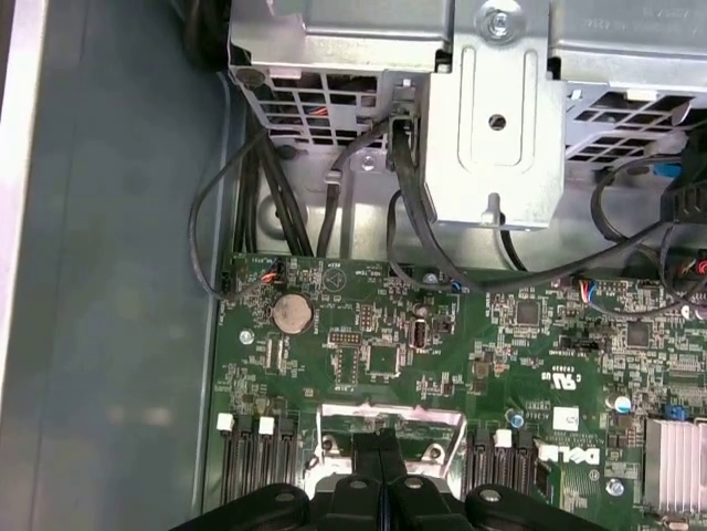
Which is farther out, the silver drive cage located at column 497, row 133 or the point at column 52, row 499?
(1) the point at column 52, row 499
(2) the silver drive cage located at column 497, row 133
(2) the silver drive cage located at column 497, row 133

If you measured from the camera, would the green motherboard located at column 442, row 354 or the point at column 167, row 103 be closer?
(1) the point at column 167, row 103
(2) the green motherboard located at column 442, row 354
(1) the point at column 167, row 103

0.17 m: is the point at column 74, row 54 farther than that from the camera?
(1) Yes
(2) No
(2) No

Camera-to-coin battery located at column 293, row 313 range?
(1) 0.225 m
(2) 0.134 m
(1) 0.225 m

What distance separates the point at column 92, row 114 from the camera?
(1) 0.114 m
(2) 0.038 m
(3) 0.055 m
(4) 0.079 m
(1) 0.114 m

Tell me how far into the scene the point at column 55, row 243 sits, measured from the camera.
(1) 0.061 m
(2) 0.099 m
(2) 0.099 m

